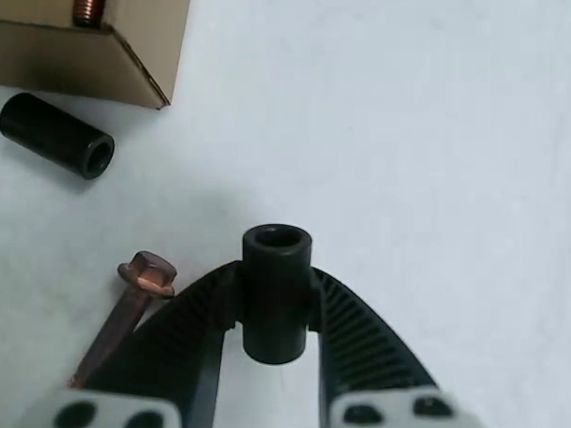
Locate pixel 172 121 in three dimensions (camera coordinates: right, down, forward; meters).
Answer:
(-0.045, -0.037, 0.169)

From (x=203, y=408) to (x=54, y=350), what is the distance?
10.1 centimetres

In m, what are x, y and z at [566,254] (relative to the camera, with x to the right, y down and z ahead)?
(0.110, 0.016, 0.165)

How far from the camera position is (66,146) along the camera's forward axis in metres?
0.150

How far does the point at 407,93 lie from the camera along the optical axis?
170mm

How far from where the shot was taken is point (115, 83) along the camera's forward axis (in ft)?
0.496

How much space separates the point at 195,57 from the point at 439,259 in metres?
0.126

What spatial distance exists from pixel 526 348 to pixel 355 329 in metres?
0.097

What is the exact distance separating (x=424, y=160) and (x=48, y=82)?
14.8 centimetres

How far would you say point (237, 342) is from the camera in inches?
6.31

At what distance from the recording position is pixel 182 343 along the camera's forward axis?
0.323 ft

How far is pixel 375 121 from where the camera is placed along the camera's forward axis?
6.66 inches

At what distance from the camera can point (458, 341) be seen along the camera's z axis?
0.163 metres

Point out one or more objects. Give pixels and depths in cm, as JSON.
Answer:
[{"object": "black sleeve", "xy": [276, 306], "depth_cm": 12.5}, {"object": "loose sleeve", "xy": [56, 134], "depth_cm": 15.0}]

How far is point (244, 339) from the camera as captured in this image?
138 mm

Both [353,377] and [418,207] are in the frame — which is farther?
[418,207]

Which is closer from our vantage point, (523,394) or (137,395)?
(137,395)
